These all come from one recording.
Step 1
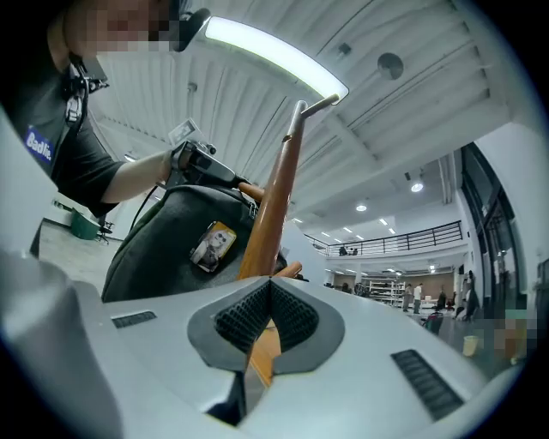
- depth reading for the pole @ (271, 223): 0.12 m
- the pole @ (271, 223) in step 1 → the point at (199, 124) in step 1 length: 2.25 m
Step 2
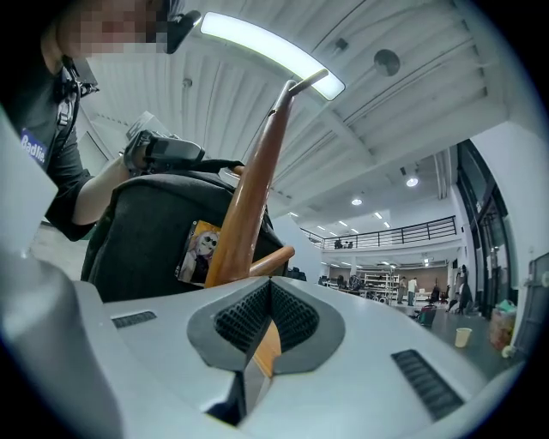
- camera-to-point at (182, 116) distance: 1.40 m
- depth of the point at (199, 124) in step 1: 1.54 m
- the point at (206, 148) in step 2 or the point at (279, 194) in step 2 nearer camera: the point at (206, 148) in step 2
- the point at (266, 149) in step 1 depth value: 1.79 m
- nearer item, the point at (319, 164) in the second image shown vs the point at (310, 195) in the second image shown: the point at (319, 164) in the second image shown
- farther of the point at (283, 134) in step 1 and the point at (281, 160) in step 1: the point at (283, 134) in step 1
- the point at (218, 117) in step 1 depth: 1.42 m
